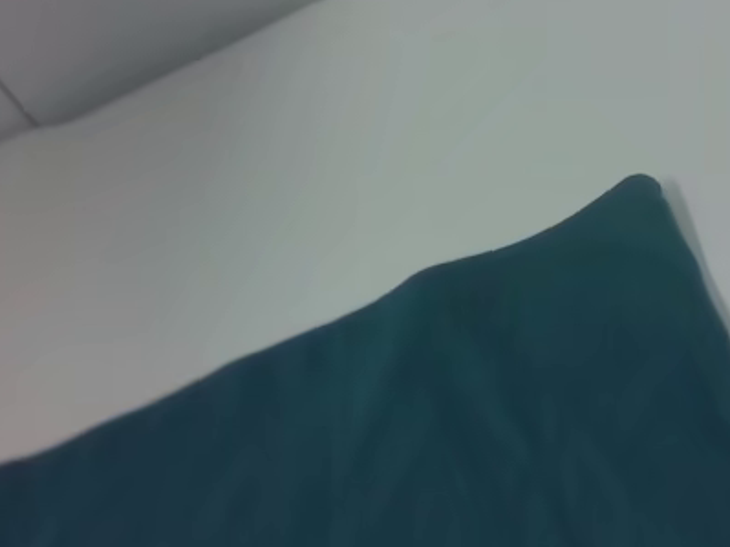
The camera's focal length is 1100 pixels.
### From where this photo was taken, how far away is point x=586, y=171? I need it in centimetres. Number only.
49.2

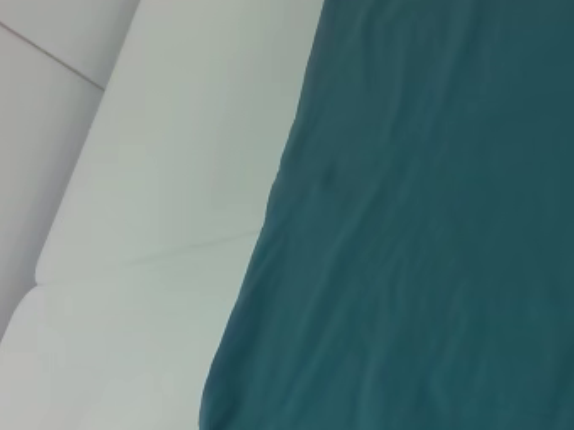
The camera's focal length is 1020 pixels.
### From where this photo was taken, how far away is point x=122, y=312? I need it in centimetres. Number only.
71.8

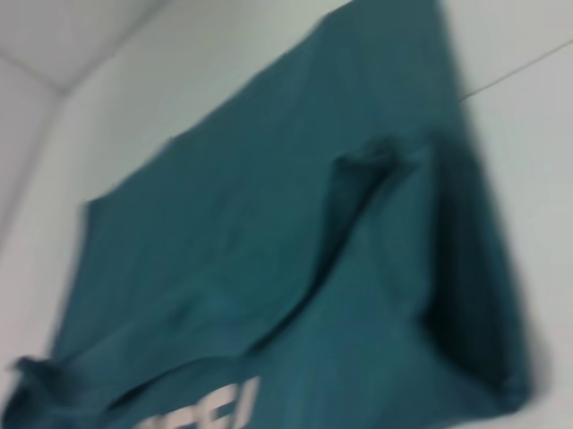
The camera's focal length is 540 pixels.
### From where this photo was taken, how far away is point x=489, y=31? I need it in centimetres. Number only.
38.2

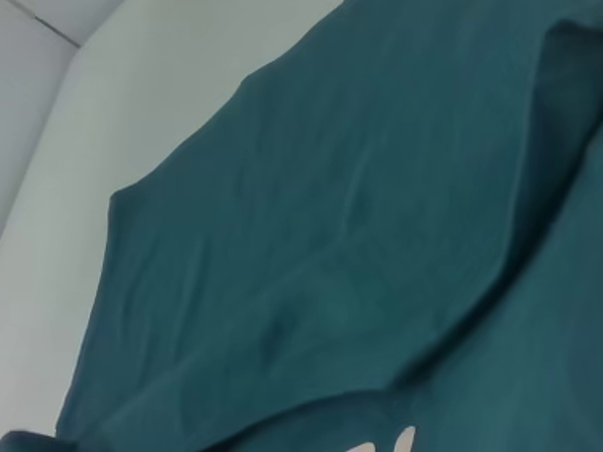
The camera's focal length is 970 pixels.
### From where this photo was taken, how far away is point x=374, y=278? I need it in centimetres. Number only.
45.3

